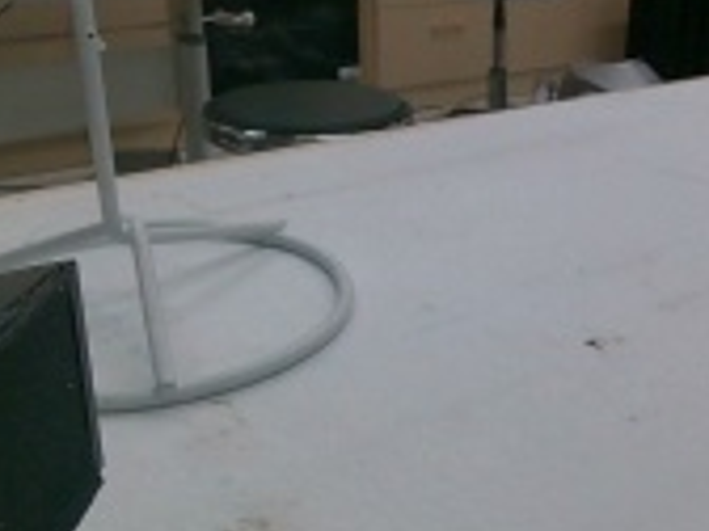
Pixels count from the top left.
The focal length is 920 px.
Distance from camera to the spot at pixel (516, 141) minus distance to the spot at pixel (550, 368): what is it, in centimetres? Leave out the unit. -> 22.9
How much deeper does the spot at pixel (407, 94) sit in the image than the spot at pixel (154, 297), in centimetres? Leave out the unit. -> 276.9
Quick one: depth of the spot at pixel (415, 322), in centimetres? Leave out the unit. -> 30.3
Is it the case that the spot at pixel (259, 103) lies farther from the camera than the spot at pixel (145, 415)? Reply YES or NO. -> YES
